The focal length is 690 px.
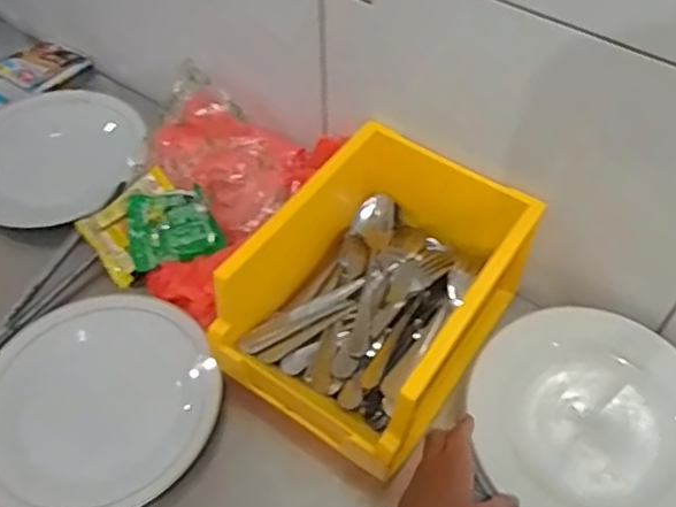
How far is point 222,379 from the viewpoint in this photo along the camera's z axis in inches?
25.82

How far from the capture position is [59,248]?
775mm

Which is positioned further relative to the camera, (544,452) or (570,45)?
(544,452)

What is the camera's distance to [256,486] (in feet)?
2.129

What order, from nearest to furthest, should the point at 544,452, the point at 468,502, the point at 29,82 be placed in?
the point at 468,502
the point at 544,452
the point at 29,82

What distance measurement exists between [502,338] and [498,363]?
26 mm

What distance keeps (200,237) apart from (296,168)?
0.416 feet

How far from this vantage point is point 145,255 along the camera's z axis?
29.57 inches

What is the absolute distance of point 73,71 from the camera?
97.2 centimetres

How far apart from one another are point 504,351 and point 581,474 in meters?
0.125

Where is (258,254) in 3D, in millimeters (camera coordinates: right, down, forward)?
(-69, 0, 608)

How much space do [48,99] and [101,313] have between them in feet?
1.144

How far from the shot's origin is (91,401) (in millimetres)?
660

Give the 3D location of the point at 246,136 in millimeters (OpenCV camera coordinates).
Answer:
(-103, -134, 784)

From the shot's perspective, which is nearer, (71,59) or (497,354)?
(497,354)

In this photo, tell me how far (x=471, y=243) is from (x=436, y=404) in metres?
0.165

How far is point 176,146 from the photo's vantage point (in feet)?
2.668

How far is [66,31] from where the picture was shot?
1.093 m

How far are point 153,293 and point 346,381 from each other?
228 millimetres

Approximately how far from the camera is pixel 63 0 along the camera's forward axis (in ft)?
3.562

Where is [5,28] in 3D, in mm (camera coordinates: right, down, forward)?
(-500, -340, 1043)

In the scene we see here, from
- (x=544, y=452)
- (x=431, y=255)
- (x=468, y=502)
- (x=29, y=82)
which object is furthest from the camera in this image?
(x=29, y=82)

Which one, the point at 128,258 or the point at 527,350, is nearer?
the point at 527,350
